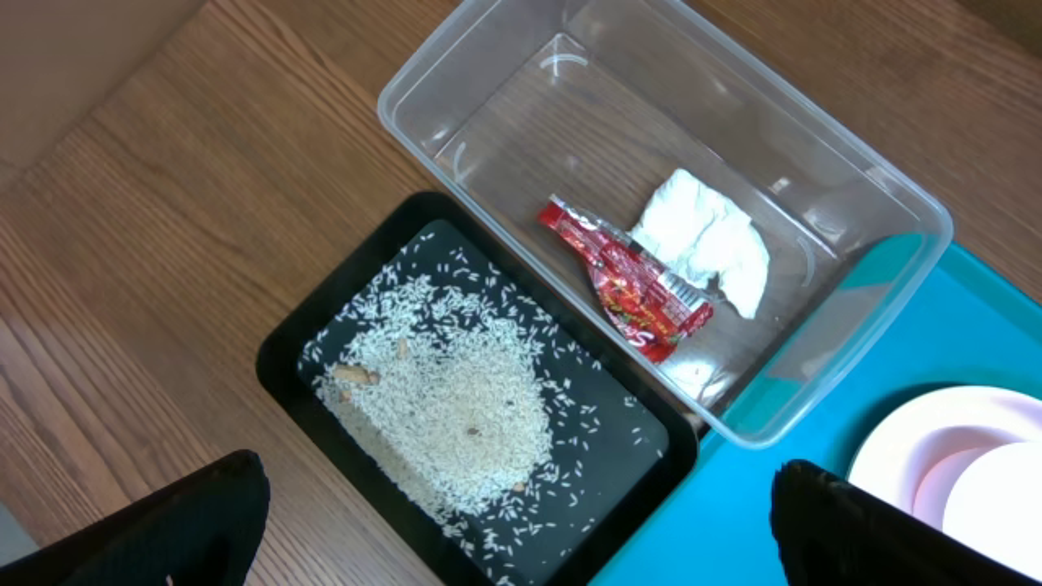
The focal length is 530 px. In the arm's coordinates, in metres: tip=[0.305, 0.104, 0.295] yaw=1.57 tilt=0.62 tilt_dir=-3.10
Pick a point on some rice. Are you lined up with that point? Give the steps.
Rice: pixel (446, 422)
Spot straight below the gripper: (533, 408)
Gap right in the image ≈ -0.064 m
Gap up in the image ≈ -0.011 m
Image right, in the arm's axes = (cos(yaw), sin(yaw)) = (cos(1.57), sin(1.57)) = (0.001, 1.000)
Image up, in the arm's axes = (-sin(yaw), cos(yaw)) = (-1.000, 0.001)
Move = gap right · image right + gap up · image up = -0.064 · (0.001, 1.000) + (-0.011) · (-1.000, 0.001) = (0.011, -0.064) m
Target = tip + move = (0.305, 0.104) + (0.011, -0.064) = (0.316, 0.040) m
Distance to move = √(0.011² + (-0.064)²) = 0.065 m
Lined up (within 0.02 m)? 0.065 ≥ 0.02, so no
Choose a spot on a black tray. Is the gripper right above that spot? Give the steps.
Black tray: pixel (429, 205)
Spot straight below the gripper: (533, 408)
Gap right in the image ≈ -0.083 m
Gap up in the image ≈ 0.155 m
Image right, in the arm's axes = (cos(yaw), sin(yaw)) = (cos(1.57), sin(1.57)) = (0.001, 1.000)
Image up, in the arm's axes = (-sin(yaw), cos(yaw)) = (-1.000, 0.001)
Move = gap right · image right + gap up · image up = -0.083 · (0.001, 1.000) + 0.155 · (-1.000, 0.001) = (-0.155, -0.083) m
Target = tip + move = (0.305, 0.104) + (-0.155, -0.083) = (0.150, 0.021) m
Distance to move = √((-0.155)² + (-0.083)²) = 0.176 m
Lined up (within 0.02 m)? 0.176 ≥ 0.02, so no
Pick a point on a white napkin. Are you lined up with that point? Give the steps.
White napkin: pixel (692, 230)
Spot straight below the gripper: (533, 408)
Gap right in the image ≈ 0.111 m
Gap up in the image ≈ 0.126 m
Image right, in the arm's axes = (cos(yaw), sin(yaw)) = (cos(1.57), sin(1.57)) = (0.001, 1.000)
Image up, in the arm's axes = (-sin(yaw), cos(yaw)) = (-1.000, 0.001)
Move = gap right · image right + gap up · image up = 0.111 · (0.001, 1.000) + 0.126 · (-1.000, 0.001) = (-0.126, 0.111) m
Target = tip + move = (0.305, 0.104) + (-0.126, 0.111) = (0.179, 0.215) m
Distance to move = √((-0.126)² + 0.111²) = 0.168 m
Lined up (within 0.02 m)? 0.168 ≥ 0.02, so no
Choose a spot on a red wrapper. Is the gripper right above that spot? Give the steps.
Red wrapper: pixel (656, 308)
Spot straight below the gripper: (533, 408)
Gap right in the image ≈ 0.084 m
Gap up in the image ≈ 0.071 m
Image right, in the arm's axes = (cos(yaw), sin(yaw)) = (cos(1.57), sin(1.57)) = (0.001, 1.000)
Image up, in the arm's axes = (-sin(yaw), cos(yaw)) = (-1.000, 0.001)
Move = gap right · image right + gap up · image up = 0.084 · (0.001, 1.000) + 0.071 · (-1.000, 0.001) = (-0.071, 0.084) m
Target = tip + move = (0.305, 0.104) + (-0.071, 0.084) = (0.234, 0.188) m
Distance to move = √((-0.071)² + 0.084²) = 0.110 m
Lined up (within 0.02 m)? 0.110 ≥ 0.02, so no
